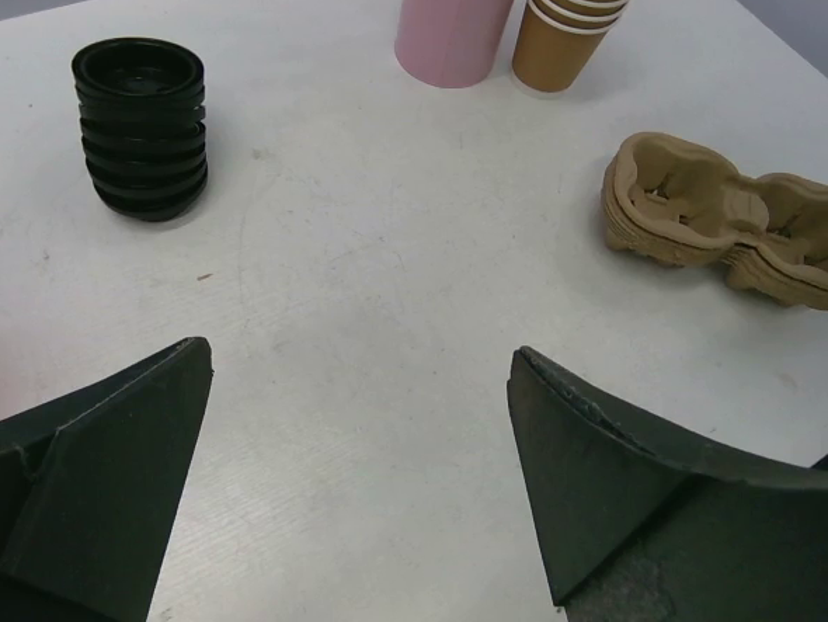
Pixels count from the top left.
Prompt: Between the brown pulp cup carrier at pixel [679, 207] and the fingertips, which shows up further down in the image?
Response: The fingertips are further down in the image.

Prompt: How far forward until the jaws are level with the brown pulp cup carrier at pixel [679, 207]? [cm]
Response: Still 28.2 cm.

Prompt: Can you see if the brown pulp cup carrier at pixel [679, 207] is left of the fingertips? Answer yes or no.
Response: No

